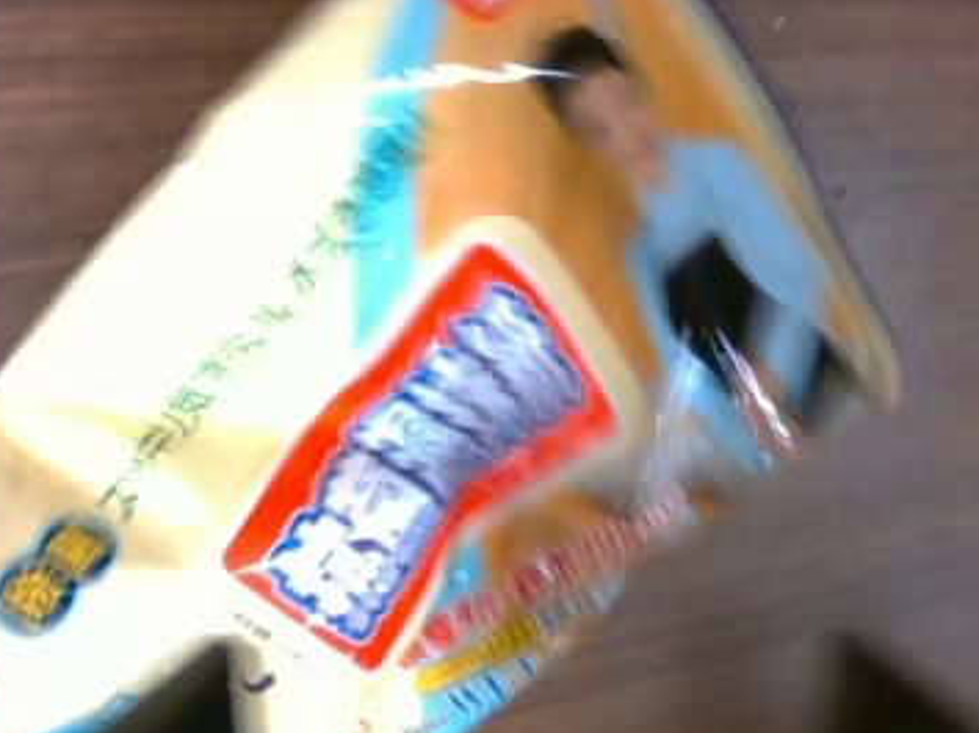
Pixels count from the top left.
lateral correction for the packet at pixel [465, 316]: left
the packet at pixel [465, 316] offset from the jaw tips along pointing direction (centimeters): 7.2
